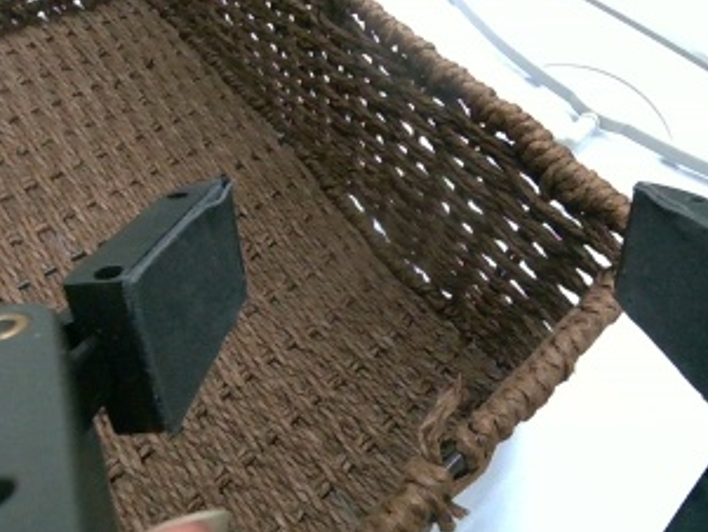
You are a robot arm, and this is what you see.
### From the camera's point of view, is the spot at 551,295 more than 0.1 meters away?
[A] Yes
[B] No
[A] Yes

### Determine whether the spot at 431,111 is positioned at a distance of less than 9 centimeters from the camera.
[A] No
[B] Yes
[A] No

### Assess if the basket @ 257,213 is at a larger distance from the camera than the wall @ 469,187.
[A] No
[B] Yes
[B] Yes

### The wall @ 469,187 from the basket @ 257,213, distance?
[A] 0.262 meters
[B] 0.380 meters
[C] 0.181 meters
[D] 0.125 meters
[D] 0.125 meters

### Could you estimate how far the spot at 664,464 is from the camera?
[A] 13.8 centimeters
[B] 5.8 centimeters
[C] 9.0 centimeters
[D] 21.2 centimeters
[D] 21.2 centimeters

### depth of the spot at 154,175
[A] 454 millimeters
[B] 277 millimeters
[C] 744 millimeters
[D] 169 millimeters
[B] 277 millimeters

